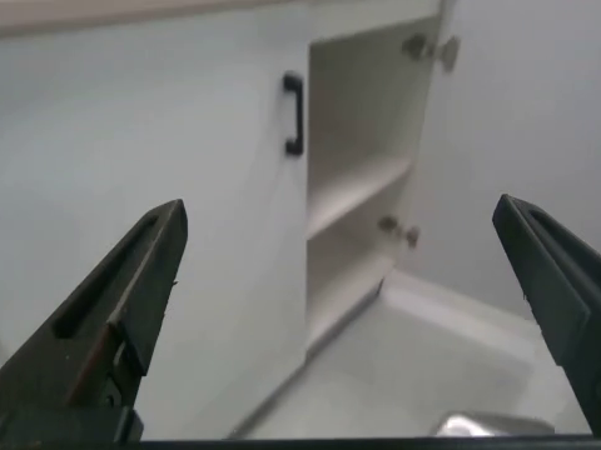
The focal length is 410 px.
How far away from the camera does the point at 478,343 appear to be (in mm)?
1023

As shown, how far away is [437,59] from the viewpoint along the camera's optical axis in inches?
30.45

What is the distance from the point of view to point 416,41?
782 millimetres

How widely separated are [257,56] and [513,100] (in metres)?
0.52

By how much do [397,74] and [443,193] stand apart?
26.9cm

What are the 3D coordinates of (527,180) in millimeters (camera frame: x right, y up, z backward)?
(437, 86, -778)

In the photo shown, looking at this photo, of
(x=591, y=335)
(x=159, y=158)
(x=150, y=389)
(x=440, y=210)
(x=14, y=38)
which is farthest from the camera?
(x=440, y=210)

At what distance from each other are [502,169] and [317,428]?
2.094 ft

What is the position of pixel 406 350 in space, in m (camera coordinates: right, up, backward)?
(0.258, -0.308, -0.997)

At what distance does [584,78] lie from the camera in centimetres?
65.8

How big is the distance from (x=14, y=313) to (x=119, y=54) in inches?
9.37

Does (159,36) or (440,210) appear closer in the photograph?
(159,36)

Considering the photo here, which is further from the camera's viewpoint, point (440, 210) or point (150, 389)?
point (440, 210)

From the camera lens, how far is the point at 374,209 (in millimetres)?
1012

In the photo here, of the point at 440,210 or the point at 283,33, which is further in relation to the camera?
the point at 440,210

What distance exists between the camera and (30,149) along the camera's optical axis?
0.32 metres

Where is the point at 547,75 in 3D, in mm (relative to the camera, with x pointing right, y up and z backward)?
(421, 255, -687)

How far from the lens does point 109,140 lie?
36.0 cm

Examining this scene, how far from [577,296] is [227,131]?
41.3cm

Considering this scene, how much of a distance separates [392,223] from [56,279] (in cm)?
76.6

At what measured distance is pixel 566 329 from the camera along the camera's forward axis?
0.295ft

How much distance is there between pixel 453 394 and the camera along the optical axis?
2.966ft

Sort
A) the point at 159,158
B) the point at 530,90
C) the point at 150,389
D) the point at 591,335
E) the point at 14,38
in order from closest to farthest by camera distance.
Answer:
1. the point at 591,335
2. the point at 14,38
3. the point at 159,158
4. the point at 150,389
5. the point at 530,90
